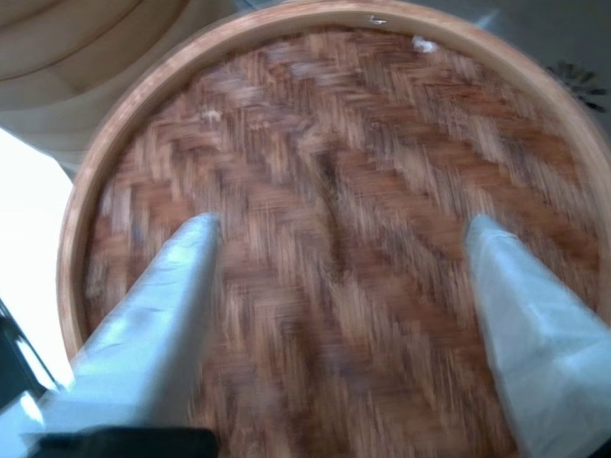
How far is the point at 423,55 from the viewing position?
0.220m

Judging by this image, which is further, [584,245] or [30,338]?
[30,338]

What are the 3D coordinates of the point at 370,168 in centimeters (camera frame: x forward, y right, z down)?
(20.8, 3.3, -3.0)

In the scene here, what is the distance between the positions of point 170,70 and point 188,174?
64 mm

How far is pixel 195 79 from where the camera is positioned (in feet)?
0.805

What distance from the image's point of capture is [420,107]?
0.695 feet

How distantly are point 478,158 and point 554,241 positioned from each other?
5.1 cm

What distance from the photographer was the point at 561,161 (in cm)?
19.1

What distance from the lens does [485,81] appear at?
0.209 metres

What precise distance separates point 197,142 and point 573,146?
191mm

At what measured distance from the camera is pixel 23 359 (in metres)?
0.441

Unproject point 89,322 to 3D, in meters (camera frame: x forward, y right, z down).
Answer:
(0.213, -0.111, 0.048)

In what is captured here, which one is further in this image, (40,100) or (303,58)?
(40,100)

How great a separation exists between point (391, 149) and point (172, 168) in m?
0.121

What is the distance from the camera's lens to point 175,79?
242 mm

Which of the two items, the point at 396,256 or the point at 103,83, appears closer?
the point at 396,256

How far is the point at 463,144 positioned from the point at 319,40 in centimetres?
10.1

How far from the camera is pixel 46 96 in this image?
33.6cm

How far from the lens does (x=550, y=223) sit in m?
0.185

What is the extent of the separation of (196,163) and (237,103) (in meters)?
0.041

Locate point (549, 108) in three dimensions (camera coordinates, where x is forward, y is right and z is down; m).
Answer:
(0.198, 0.118, -0.058)
